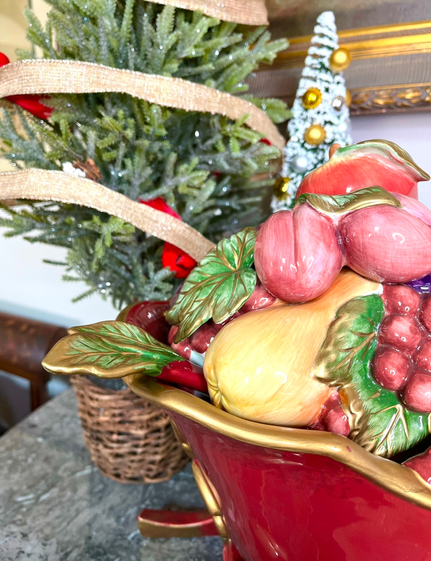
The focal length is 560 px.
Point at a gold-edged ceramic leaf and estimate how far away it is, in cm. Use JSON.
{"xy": [109, 352], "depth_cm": 29.5}
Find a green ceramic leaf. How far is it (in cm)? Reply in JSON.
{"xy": [360, 383], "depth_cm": 29.6}
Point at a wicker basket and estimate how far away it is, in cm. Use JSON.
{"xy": [127, 434], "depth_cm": 57.3}
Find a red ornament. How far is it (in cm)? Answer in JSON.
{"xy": [170, 250], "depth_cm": 52.0}
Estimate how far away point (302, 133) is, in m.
0.55
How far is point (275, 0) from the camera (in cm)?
58.3
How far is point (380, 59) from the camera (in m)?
0.54
